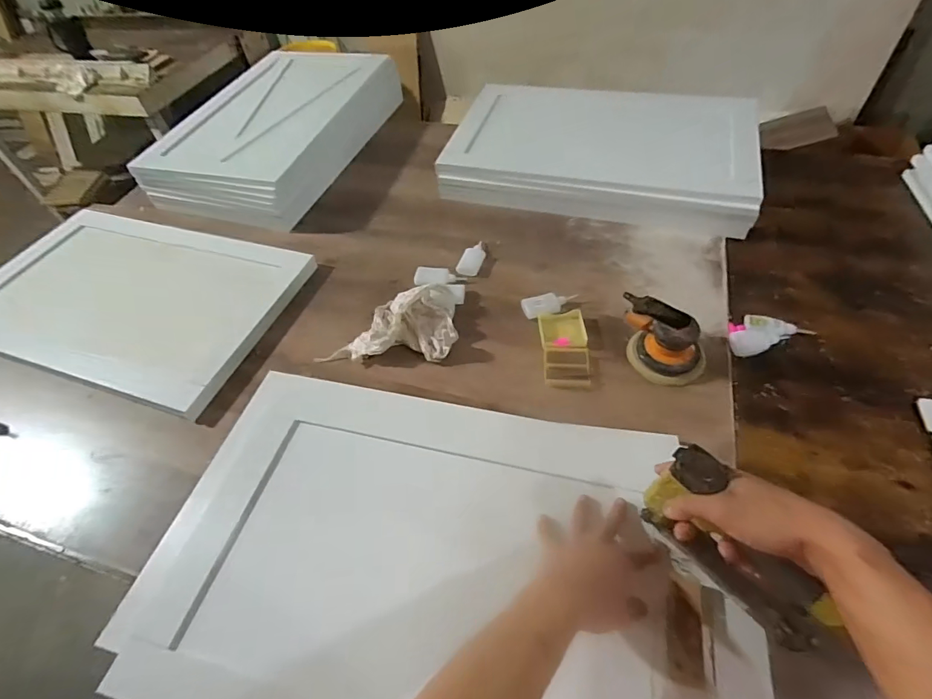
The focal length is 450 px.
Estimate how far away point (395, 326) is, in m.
0.795
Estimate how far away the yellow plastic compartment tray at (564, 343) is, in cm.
78.4
